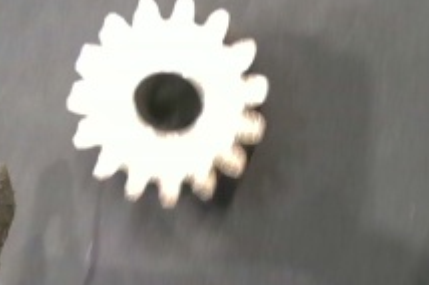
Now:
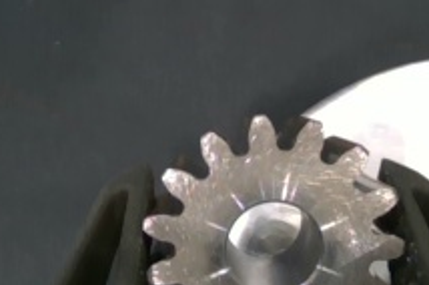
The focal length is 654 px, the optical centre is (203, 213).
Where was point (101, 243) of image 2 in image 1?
on the gripper
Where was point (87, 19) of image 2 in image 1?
out of view
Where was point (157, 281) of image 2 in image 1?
on the gripper
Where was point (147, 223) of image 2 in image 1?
on the gripper
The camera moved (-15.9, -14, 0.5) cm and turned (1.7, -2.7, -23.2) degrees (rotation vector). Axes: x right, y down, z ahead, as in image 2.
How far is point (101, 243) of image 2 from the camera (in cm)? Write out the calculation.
Same point in image 1: it moves with the camera, so can't triangulate
Depth by eye ≈ 10.0 cm
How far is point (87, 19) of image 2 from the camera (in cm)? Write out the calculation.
Same point in image 1: out of view, so can't triangulate
Depth by eye ≈ 18.0 cm
